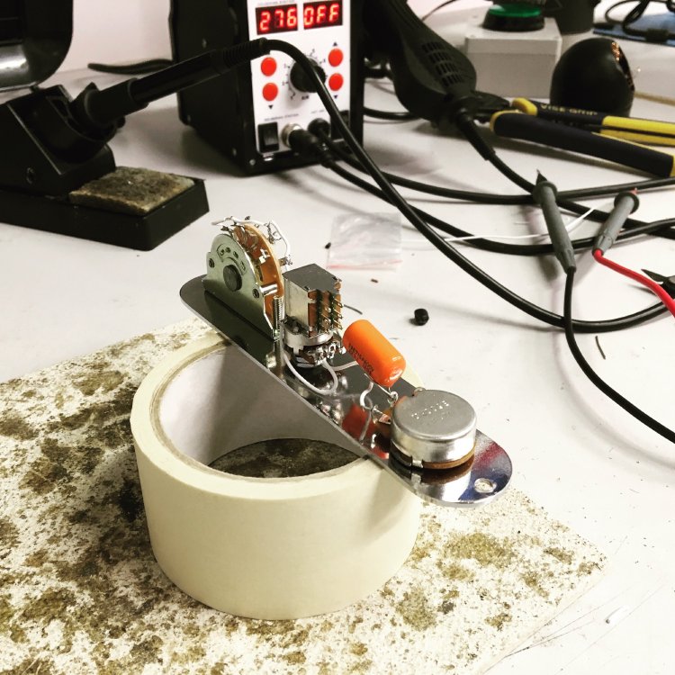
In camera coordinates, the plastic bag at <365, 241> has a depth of 61.5 cm.
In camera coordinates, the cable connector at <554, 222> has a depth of 57.4 cm.
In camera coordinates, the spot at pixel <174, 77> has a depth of 56.9 cm.
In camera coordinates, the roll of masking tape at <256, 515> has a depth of 39.1 cm.
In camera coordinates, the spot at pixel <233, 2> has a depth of 63.4 cm.
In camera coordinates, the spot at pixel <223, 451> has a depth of 47.6 cm.
